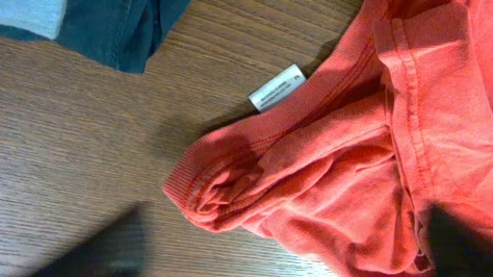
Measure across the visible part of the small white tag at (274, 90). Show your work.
Physical span ≈ 3.3 cm
Edges: (255, 105), (300, 72)
Span in the image = √((300 − 255)² + (105 − 72)²) = 56 px
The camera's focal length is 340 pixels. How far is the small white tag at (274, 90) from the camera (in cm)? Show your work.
Depth = focal length × physical span / span in the image = 340 × 3.3 / 56 = 20.0 cm
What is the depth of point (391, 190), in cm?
21.8
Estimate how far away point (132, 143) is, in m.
0.190
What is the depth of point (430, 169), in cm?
19.9
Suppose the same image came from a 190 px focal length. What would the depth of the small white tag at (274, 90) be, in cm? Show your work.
Depth = focal length × physical span / span in the image = 190 × 3.3 / 56 = 11.2 cm
